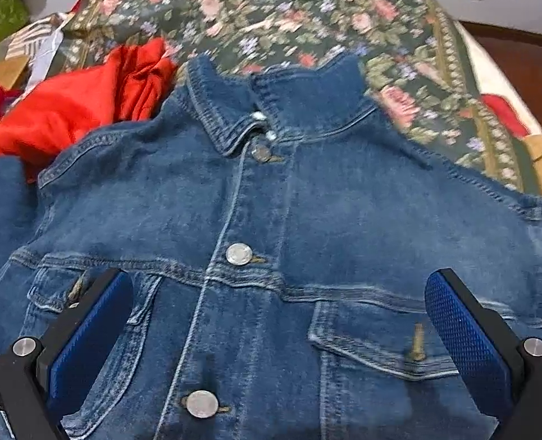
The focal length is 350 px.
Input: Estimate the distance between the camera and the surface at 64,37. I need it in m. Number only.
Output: 0.491
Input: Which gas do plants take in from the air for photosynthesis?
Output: Carbon dioxide
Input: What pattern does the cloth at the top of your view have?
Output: It has a floral pattern, with pink and pale flowers on a dark green background.
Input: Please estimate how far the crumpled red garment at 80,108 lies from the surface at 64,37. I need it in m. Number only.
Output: 0.279
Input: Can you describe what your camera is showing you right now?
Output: A blue denim jacket is laid out in front of me, with its collar pointing away and round metal buttons down the front. Beneath and behind it is a dark cloth, with some crumpled red fabric off to the left. My two gripper fingers with blue pads are visible at the left and right edges.
